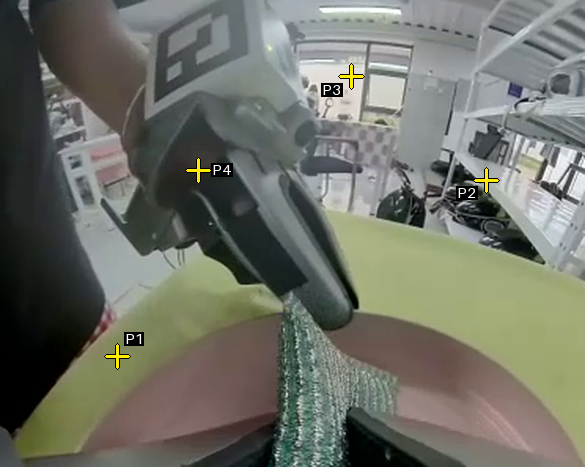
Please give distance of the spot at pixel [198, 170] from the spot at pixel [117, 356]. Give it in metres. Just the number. 0.146
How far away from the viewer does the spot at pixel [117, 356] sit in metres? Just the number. 0.143
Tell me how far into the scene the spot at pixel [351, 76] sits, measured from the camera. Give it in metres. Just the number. 4.810
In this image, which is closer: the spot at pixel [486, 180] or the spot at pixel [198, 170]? spot at pixel [198, 170]
